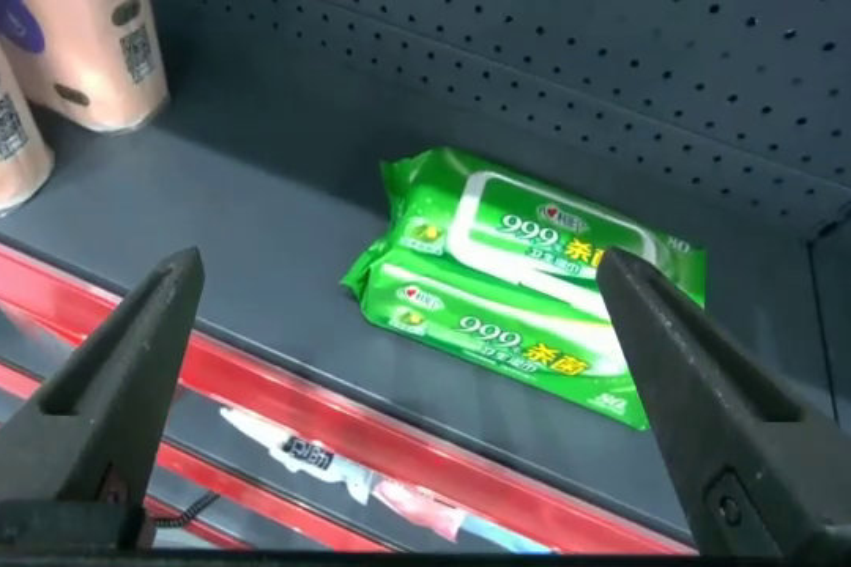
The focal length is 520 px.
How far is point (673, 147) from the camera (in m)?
0.432
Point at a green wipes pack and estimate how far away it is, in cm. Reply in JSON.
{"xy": [473, 281], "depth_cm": 27.5}
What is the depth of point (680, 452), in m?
0.092
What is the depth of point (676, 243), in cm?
31.5
